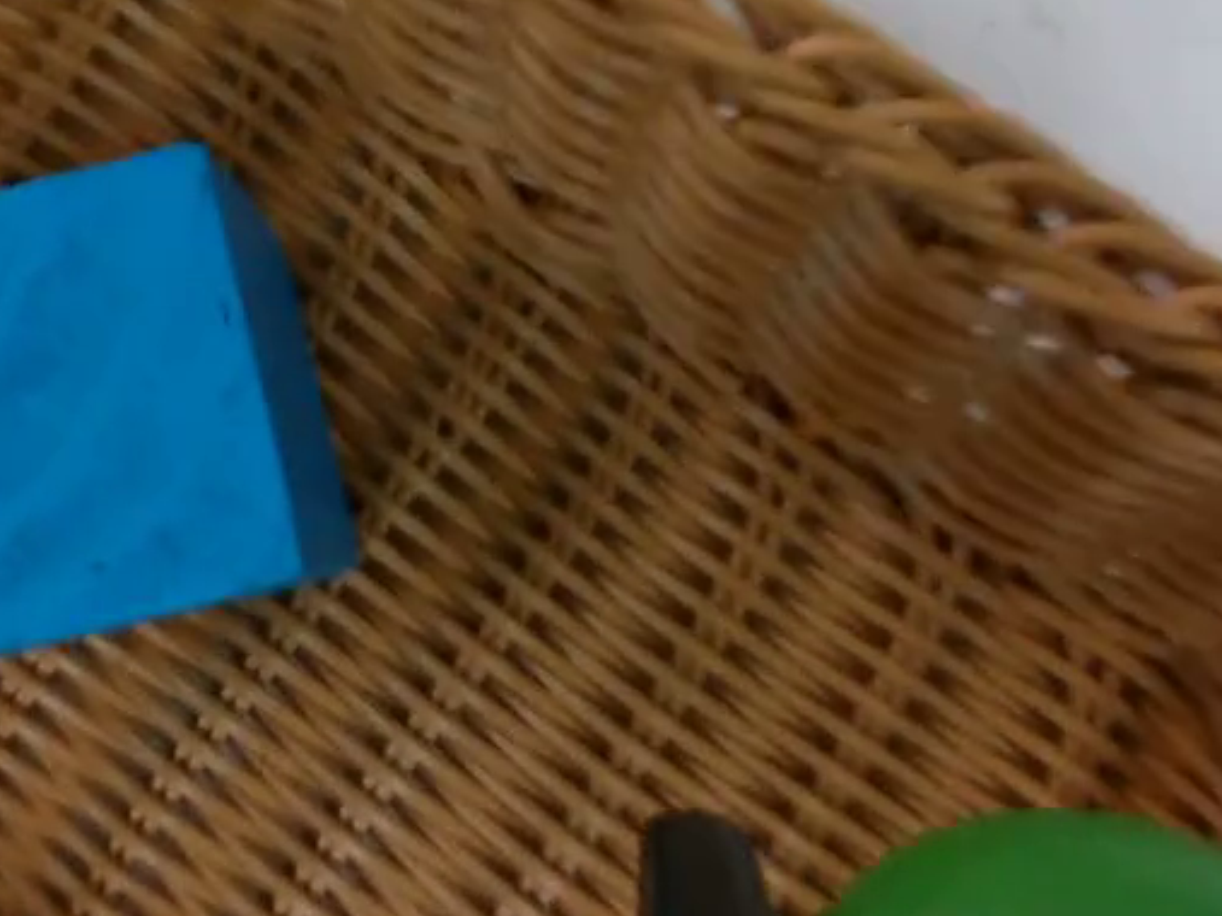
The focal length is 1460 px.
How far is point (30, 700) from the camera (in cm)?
21.2
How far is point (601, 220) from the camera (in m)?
0.20
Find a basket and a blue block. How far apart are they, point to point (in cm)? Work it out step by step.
Basket: at (779, 413), depth ≈ 20.6 cm
Blue block: at (56, 377), depth ≈ 15.9 cm
Gap across the image ≈ 8.9 cm
Depth gap = 20.6 − 15.9 = 4.7 cm
Distance = √(gap across the image² + depth gap²) = √(8.9² + 4.7²) = 10.1 cm
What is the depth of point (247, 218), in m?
0.18
